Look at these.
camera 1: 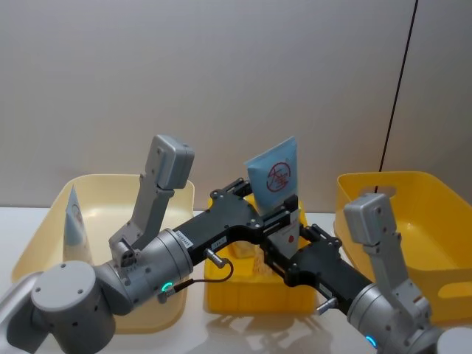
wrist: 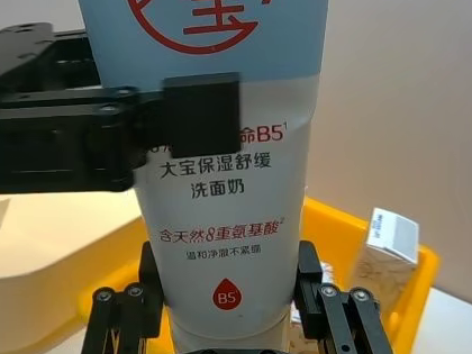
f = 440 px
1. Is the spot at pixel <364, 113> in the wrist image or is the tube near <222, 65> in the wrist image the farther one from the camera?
The spot at pixel <364, 113> in the wrist image
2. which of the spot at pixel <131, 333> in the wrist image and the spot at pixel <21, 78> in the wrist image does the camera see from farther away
The spot at pixel <131, 333> in the wrist image
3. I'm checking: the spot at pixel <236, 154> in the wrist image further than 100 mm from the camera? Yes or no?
Yes
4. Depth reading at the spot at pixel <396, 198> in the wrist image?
453 mm
